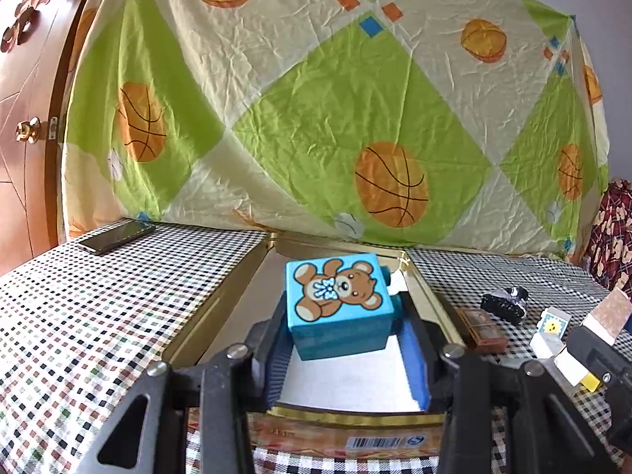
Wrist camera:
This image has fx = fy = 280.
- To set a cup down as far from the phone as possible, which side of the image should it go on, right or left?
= right
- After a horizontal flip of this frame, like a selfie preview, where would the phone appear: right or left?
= right
